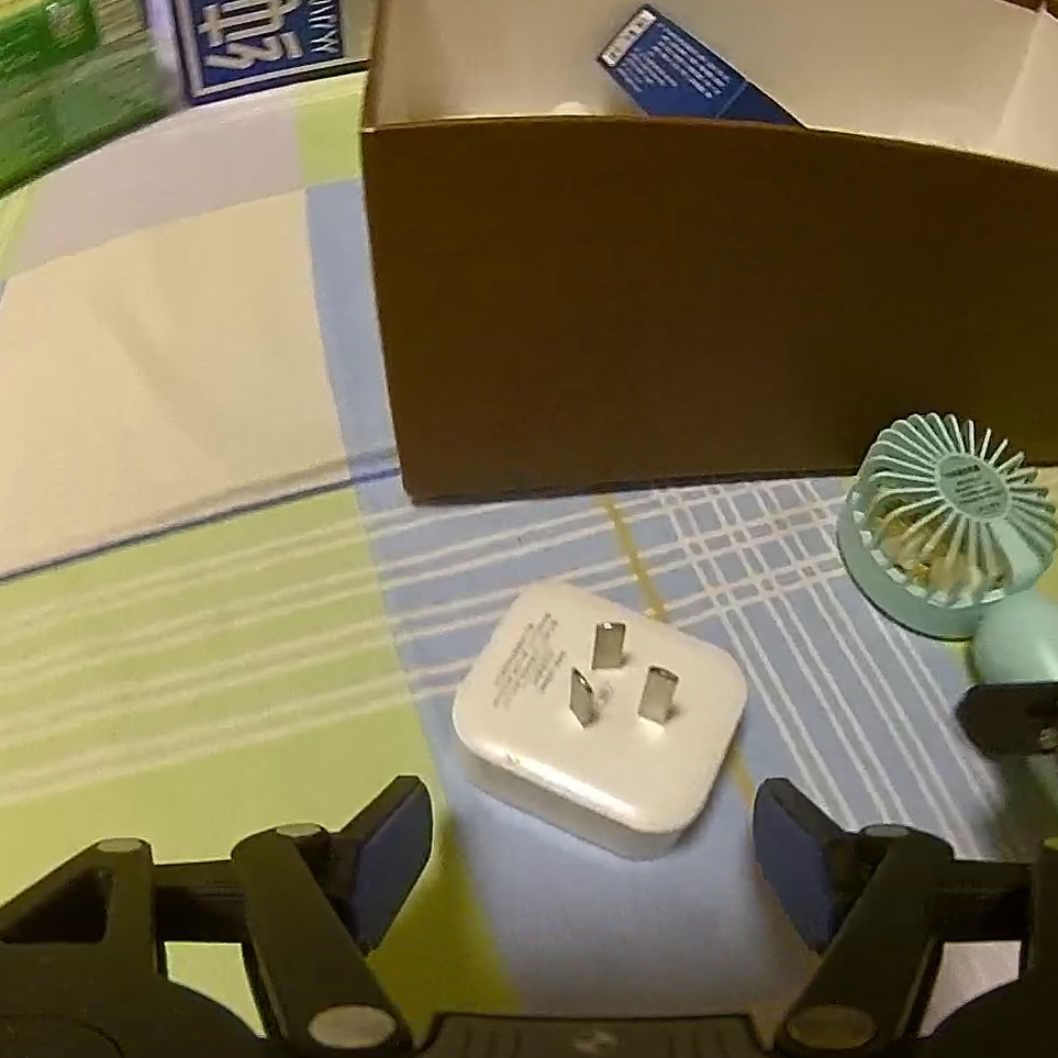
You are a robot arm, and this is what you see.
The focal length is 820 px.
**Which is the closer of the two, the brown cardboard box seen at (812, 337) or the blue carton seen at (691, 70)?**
The brown cardboard box is in front.

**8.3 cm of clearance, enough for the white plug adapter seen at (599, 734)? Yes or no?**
yes

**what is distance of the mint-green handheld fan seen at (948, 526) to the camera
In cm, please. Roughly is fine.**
Around 20 cm.

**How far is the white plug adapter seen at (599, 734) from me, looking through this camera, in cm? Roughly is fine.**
The white plug adapter seen at (599, 734) sits about 17 cm away.

